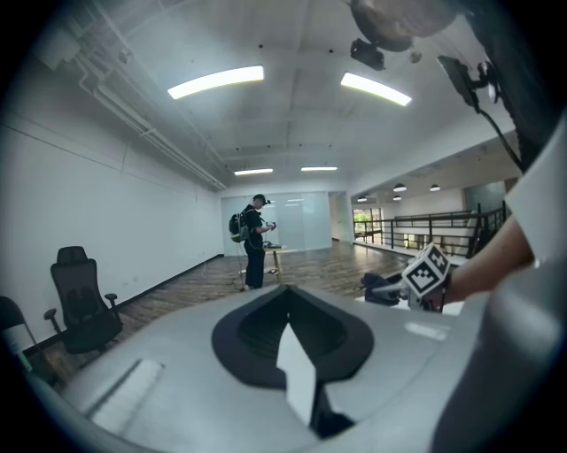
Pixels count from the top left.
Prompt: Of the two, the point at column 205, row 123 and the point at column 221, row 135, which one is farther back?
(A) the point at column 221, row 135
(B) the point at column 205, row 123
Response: A

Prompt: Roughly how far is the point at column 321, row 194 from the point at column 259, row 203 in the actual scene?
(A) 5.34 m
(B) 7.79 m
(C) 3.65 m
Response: C

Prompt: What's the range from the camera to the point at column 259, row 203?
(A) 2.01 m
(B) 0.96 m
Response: A

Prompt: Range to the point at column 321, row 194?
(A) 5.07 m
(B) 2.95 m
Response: A

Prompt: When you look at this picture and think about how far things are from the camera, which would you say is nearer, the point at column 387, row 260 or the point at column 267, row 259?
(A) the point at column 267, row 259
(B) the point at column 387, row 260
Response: B

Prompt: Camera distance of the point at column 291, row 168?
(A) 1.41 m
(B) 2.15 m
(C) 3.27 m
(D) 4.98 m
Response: D

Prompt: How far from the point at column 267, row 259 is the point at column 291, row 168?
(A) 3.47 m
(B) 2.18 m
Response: A

